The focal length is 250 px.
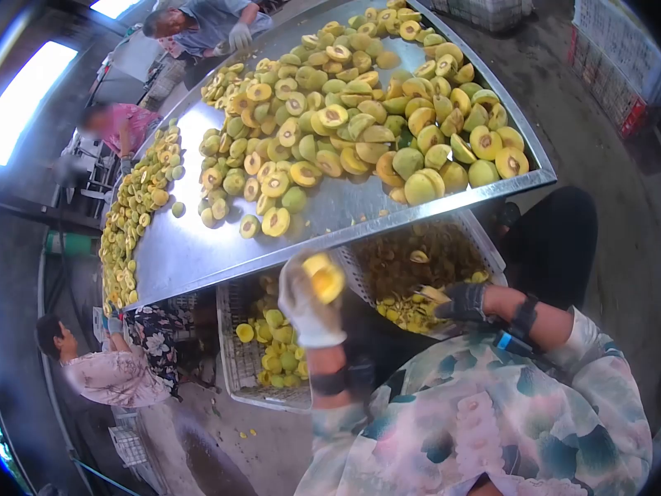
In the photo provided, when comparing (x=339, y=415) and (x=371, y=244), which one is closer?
(x=339, y=415)

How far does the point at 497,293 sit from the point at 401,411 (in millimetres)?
221

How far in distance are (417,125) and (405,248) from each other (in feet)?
1.18

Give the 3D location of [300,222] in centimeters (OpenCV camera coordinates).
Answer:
(-6.8, -5.8, 57.1)

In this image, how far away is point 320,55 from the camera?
50.5 centimetres

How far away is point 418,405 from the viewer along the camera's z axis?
253 mm

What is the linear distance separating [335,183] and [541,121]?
32.64 inches

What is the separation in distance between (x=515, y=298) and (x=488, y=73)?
0.43 metres

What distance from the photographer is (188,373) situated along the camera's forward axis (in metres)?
1.04

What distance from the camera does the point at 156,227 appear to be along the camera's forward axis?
90.5cm

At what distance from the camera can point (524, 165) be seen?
32.6 centimetres

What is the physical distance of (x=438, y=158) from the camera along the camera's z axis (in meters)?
0.38

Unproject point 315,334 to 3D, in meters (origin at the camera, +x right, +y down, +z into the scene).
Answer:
(-0.020, 0.114, 0.320)

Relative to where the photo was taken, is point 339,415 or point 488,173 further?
point 488,173

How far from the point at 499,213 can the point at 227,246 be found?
0.82 m

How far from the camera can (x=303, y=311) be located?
1.022 ft

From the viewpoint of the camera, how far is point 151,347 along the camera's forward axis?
0.76m

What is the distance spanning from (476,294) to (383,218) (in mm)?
198

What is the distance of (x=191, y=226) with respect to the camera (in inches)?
30.04

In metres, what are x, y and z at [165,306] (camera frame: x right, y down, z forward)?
(-0.656, 0.228, 0.833)
